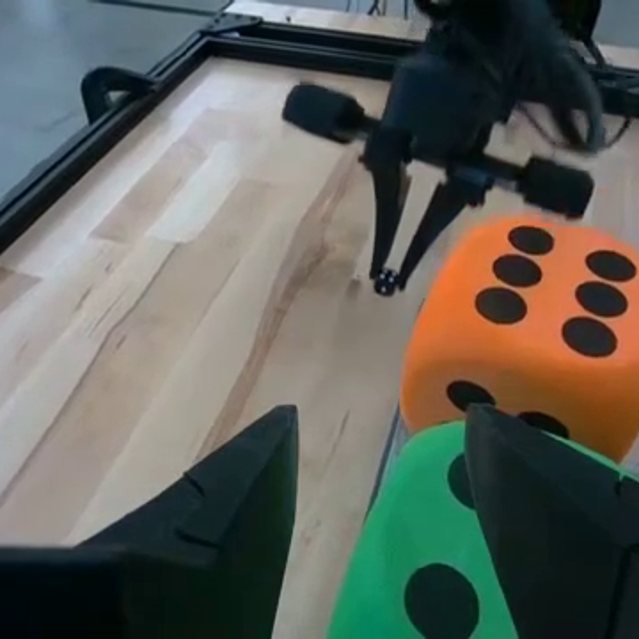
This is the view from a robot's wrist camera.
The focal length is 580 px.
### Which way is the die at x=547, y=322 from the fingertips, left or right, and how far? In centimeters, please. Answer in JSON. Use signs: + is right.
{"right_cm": 5.8}

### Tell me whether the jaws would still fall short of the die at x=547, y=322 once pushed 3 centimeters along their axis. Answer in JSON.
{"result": true}

